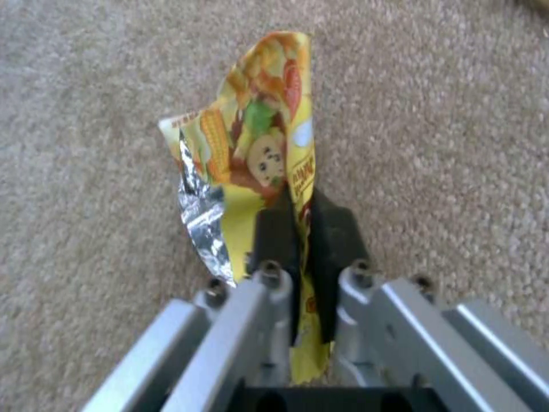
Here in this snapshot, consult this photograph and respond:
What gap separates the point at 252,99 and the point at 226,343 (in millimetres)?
91

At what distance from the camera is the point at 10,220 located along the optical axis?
5.47 inches

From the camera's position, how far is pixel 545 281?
4.18 inches

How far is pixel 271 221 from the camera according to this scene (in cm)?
10.8

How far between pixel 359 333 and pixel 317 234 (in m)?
0.031

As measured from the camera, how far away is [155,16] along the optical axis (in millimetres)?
165

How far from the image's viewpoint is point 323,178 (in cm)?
13.1

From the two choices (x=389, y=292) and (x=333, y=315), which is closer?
(x=389, y=292)

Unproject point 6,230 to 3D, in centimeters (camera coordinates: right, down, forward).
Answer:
(-13.5, 0.9, 13.8)

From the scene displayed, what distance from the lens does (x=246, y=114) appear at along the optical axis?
13.1cm

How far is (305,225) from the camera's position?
11.8 cm

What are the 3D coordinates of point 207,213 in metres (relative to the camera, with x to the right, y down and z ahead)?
(-0.031, 0.003, 0.128)

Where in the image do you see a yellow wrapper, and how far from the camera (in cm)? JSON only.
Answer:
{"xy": [258, 154], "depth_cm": 13.0}

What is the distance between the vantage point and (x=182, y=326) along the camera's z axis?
6.9 cm

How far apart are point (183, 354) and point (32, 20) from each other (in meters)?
0.203

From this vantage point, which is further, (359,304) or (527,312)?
(527,312)

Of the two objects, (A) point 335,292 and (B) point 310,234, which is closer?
(A) point 335,292
